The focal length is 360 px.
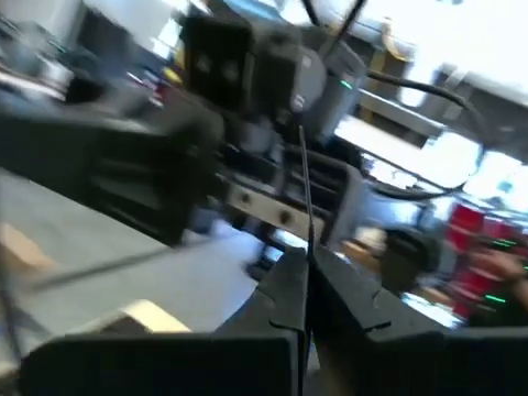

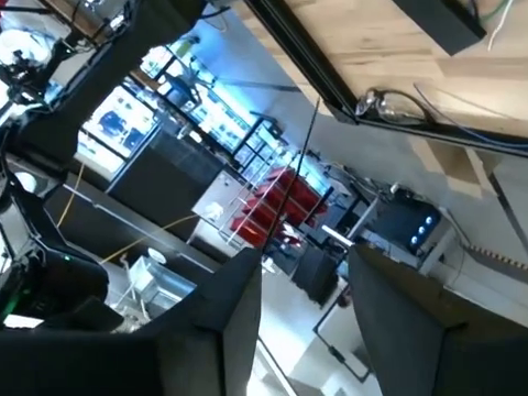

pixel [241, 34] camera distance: 311.4 cm.
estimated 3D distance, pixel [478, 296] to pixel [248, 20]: 458.1 cm.
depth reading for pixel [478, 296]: 413.1 cm.
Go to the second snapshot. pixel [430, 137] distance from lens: 53.5 cm.
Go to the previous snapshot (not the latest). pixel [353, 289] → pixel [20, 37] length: 428.3 cm.
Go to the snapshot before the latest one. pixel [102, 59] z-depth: 411.7 cm.
